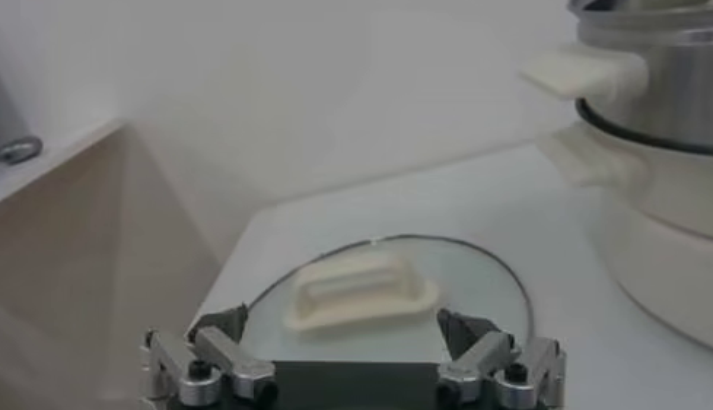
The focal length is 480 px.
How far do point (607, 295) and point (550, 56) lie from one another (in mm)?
200

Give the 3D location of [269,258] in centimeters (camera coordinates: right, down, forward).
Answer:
(-11.3, 6.9, 60.9)

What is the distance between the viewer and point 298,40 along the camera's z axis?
0.671 m

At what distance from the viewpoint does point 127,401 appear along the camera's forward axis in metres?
1.002

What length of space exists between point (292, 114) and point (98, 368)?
2.300 ft

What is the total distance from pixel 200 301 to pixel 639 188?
0.755 m

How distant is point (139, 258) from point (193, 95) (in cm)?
32.9

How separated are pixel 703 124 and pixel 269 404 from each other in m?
0.249

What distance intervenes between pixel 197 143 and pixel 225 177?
2.70 inches

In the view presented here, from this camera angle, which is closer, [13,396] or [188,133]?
[188,133]

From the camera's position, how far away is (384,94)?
0.689m

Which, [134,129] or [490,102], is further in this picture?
[134,129]

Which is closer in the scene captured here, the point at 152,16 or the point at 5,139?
the point at 152,16

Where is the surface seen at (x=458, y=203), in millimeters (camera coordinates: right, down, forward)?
(124, -2, 599)

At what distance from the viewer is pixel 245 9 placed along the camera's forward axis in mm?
661

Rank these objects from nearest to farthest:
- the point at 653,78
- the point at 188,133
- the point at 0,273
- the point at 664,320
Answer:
the point at 653,78 < the point at 664,320 < the point at 188,133 < the point at 0,273

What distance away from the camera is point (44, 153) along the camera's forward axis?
0.624 metres

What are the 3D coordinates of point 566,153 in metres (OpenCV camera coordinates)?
(0.143, -0.035, 0.337)

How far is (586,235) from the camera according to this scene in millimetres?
472

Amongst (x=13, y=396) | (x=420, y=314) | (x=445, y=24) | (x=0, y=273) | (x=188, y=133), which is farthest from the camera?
(x=13, y=396)

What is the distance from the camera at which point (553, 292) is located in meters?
0.418

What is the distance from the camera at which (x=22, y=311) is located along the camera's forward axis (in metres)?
0.928

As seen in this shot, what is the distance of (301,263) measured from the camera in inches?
22.74
